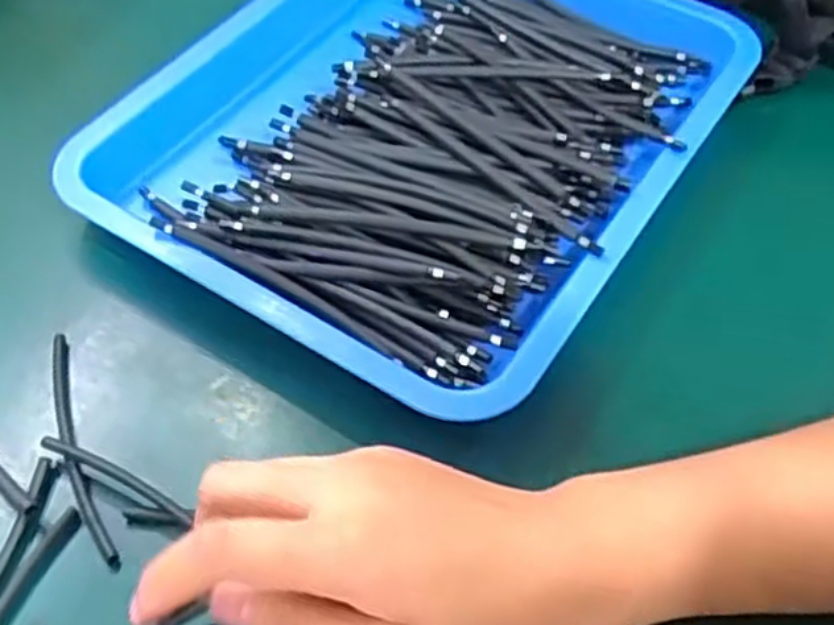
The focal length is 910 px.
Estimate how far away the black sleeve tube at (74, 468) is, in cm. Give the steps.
Opposite edges: (55, 336), (110, 569)
Actual size ≈ 10.1 cm
Apparent size = √((110 − 55)² + (569 − 336)²) = 239 px
Depth = focal length × actual size ÷ apparent size = 910 × 10.1 ÷ 239 = 38.5 cm
